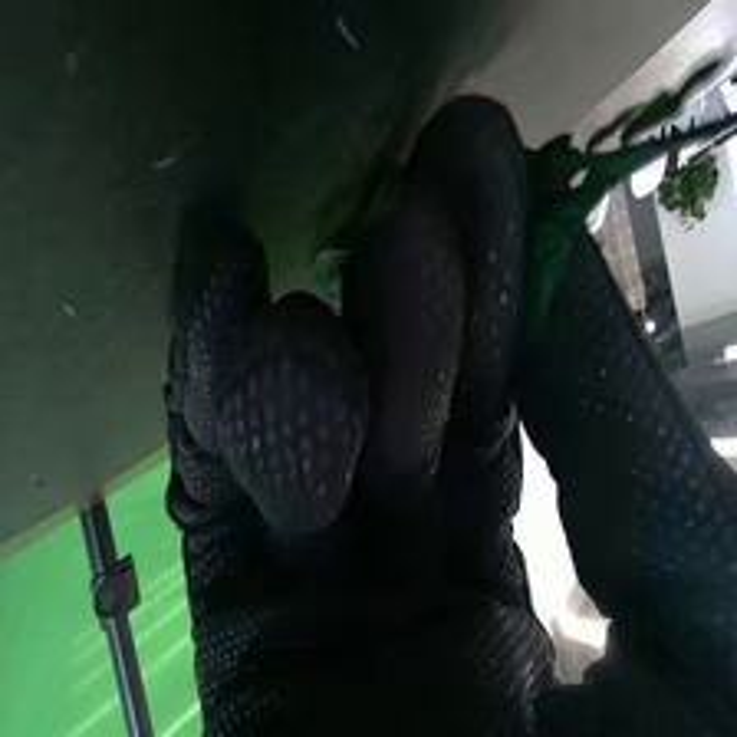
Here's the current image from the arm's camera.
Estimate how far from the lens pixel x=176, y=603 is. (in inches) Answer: Somewhere near 44.1 in.
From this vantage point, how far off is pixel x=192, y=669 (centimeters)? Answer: It's about 112.4 cm away.
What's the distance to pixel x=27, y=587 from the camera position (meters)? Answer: The depth is 0.954 m.
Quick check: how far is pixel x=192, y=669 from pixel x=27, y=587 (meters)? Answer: That's roughly 0.431 m.
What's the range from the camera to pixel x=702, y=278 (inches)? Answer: The depth is 129.1 in.
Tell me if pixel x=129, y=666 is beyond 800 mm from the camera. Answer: no
